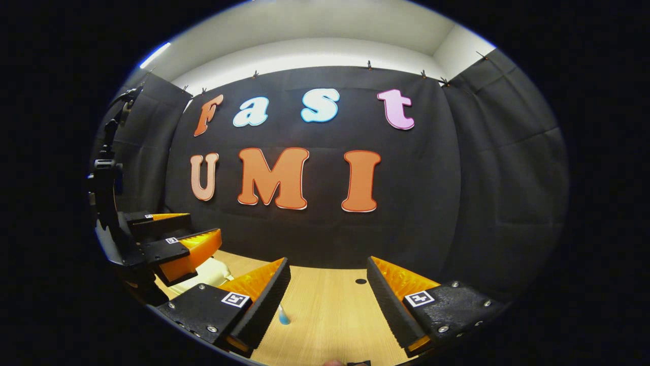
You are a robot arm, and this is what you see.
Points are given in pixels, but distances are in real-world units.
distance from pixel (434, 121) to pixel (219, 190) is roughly 115.7 cm
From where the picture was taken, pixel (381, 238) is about 67.2 cm away.
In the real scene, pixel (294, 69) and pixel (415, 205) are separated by 106.0 cm, point to point.
